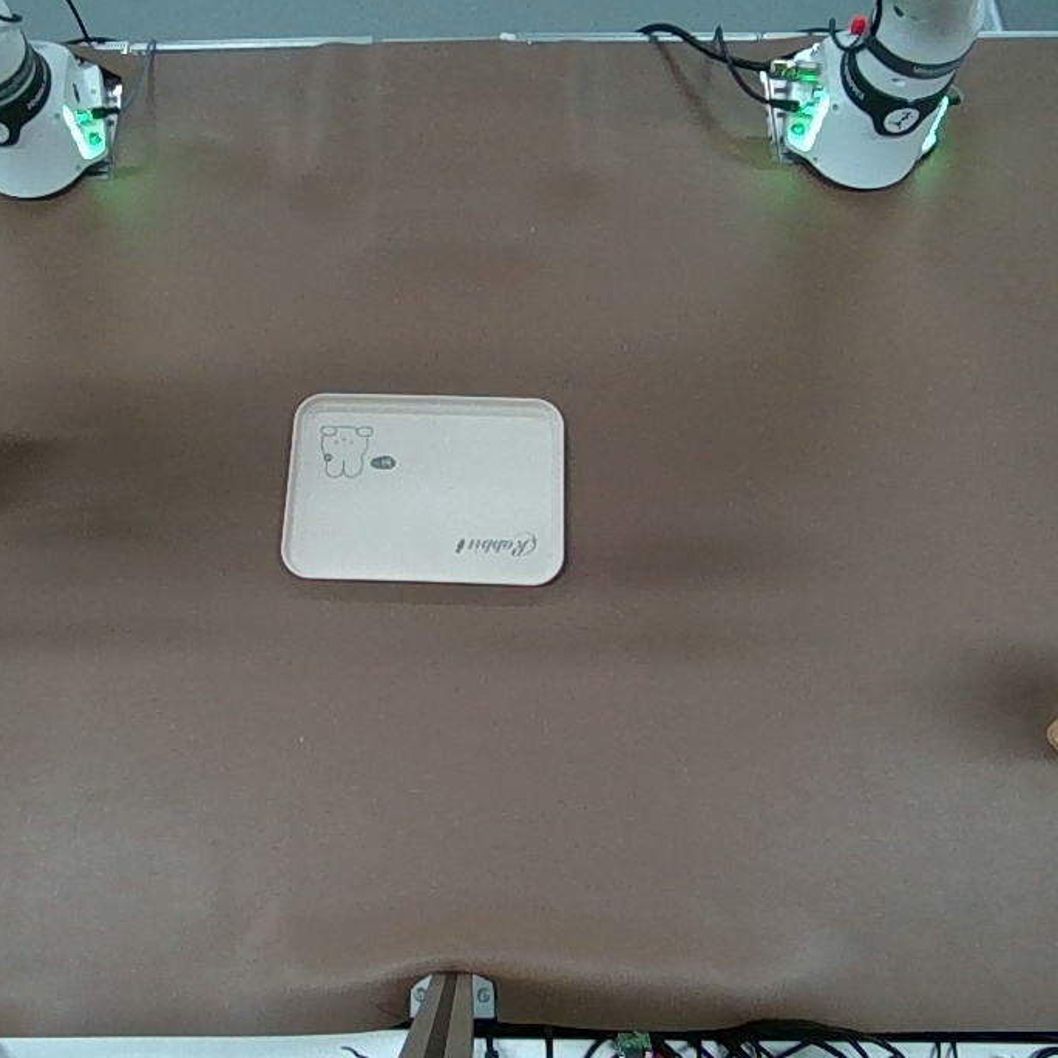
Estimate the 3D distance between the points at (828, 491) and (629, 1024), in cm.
58.5
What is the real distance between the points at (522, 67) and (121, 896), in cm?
109.3
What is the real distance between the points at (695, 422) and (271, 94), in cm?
70.2
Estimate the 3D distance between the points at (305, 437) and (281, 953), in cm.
53.7
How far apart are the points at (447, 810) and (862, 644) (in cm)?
46.6
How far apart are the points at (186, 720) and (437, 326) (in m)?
0.530
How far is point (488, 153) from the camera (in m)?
1.286
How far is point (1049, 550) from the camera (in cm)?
109.9
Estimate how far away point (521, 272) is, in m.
1.228
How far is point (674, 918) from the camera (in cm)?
97.6
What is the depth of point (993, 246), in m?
1.232
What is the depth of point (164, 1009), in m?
0.960
